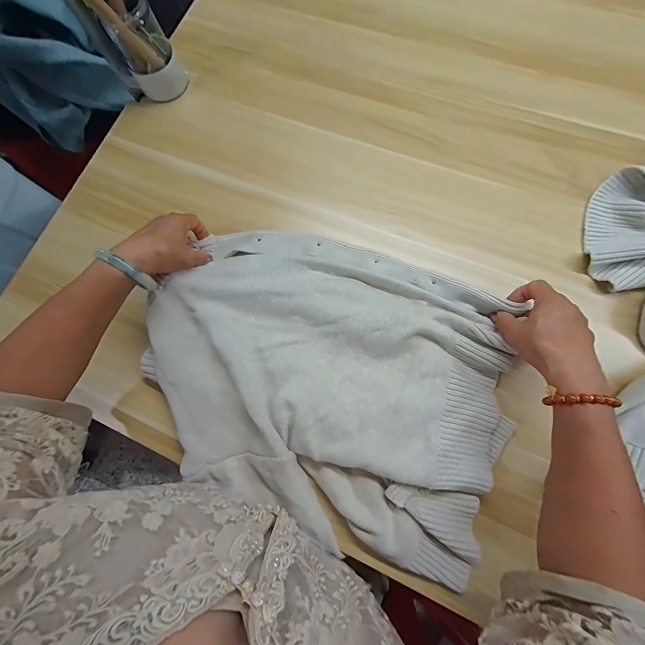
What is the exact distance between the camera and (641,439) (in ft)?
1.052

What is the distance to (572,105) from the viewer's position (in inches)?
18.62

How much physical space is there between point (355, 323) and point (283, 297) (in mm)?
98

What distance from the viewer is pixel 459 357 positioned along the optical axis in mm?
375

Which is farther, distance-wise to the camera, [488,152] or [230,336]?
[488,152]

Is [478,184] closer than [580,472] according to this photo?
No

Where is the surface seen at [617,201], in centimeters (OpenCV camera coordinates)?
(40.8, -16.7, 40.6)

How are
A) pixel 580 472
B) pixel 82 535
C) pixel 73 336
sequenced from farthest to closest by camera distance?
1. pixel 73 336
2. pixel 580 472
3. pixel 82 535

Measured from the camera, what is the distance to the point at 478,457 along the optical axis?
34.2cm

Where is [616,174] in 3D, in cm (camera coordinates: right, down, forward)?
(41.9, -21.0, 41.8)

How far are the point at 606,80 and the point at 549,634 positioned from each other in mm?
738

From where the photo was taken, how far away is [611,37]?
1.570ft

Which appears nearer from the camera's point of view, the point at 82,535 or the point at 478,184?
the point at 82,535

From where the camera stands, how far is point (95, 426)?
1.092m

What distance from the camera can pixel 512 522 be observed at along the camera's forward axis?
0.365 m

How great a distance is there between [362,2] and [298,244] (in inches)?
18.16

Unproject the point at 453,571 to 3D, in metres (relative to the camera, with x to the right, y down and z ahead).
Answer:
(0.147, 0.280, 0.331)

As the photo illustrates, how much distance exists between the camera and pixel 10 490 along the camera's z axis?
22.8 cm

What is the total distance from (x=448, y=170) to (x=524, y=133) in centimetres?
14.6

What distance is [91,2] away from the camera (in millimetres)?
406

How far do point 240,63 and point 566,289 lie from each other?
64.5cm

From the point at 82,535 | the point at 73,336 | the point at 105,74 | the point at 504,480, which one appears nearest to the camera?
the point at 82,535

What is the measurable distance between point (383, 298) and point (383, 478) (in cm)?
21.8
